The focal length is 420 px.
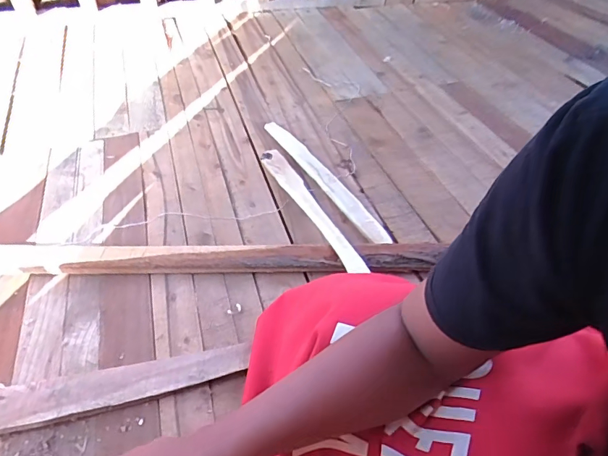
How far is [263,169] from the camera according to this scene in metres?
0.95

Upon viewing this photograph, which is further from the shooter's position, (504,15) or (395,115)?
(504,15)

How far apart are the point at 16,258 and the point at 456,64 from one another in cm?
124.1

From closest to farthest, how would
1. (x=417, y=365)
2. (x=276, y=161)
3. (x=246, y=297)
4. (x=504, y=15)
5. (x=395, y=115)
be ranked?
1. (x=417, y=365)
2. (x=246, y=297)
3. (x=276, y=161)
4. (x=395, y=115)
5. (x=504, y=15)

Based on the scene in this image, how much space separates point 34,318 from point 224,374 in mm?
343

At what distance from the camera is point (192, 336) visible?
2.160 ft

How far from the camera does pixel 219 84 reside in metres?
1.21

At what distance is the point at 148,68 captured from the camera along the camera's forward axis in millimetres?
1287

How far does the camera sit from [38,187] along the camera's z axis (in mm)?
922

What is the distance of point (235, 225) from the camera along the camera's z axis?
0.84 m

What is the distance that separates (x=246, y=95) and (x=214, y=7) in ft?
1.89

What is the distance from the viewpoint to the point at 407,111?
44.67 inches

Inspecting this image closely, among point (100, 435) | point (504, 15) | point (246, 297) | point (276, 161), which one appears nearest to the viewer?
point (100, 435)

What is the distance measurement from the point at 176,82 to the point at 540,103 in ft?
3.31

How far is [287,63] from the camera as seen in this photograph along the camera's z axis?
51.85 inches

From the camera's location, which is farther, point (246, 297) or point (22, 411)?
point (246, 297)

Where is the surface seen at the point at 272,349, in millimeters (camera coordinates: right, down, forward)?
(-42, 163, 567)

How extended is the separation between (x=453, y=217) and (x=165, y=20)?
125.2cm

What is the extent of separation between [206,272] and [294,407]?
40.7 centimetres

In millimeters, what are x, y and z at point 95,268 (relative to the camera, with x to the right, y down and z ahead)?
(-361, 70, 736)

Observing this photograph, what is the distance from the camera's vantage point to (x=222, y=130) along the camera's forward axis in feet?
3.51

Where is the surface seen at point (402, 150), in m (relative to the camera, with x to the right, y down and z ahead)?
(0.235, -0.185, 1.018)

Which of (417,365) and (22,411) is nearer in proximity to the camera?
(417,365)
